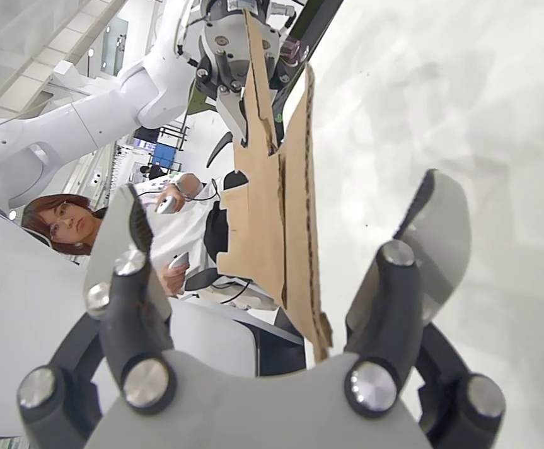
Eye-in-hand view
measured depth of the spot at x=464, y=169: 25.2 cm
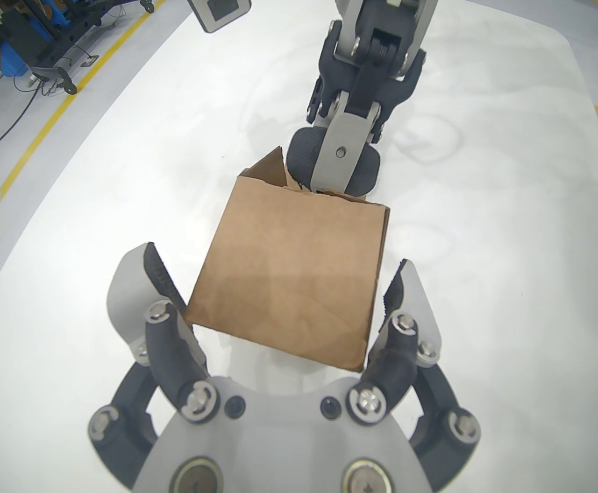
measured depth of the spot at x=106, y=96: 128.7 cm
